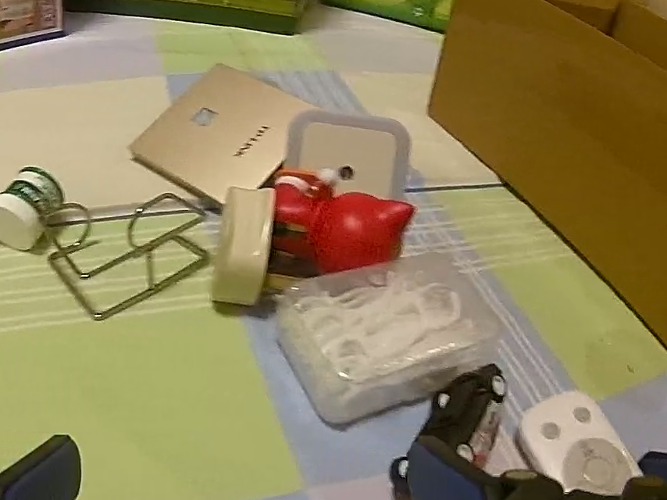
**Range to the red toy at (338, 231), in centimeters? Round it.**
25 centimeters

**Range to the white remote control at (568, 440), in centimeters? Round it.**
20 centimeters

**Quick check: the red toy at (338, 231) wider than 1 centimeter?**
yes

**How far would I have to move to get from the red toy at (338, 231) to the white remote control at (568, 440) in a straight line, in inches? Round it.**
5 inches

